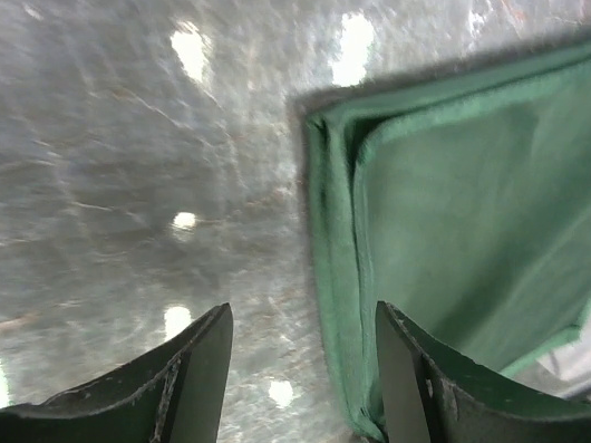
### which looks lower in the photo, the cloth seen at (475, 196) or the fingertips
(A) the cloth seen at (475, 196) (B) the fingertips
(B)

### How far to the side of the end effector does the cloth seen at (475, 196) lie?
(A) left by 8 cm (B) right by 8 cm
(B)

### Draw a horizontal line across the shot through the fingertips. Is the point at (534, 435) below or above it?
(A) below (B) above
(A)

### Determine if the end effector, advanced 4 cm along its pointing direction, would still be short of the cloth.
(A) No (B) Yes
(B)

